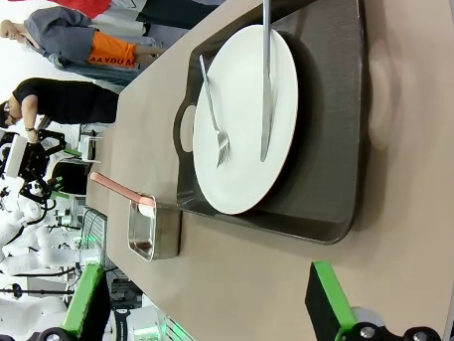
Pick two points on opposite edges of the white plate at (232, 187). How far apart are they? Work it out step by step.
Actual size ≈ 24.0 cm
Edges: (226, 213), (262, 34)
Apparent size = √((262 − 226)² + (213 − 34)²) = 183 px
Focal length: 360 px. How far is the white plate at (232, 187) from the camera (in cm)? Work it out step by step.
Depth = focal length × actual size / apparent size = 360 × 24.0 / 183 = 47.2 cm
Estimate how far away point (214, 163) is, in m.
0.54
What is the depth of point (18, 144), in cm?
56.5
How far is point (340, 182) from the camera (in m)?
0.34
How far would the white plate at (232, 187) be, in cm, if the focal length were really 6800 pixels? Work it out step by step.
Depth = focal length × actual size / apparent size = 6800 × 24.0 / 183 = 891.8 cm
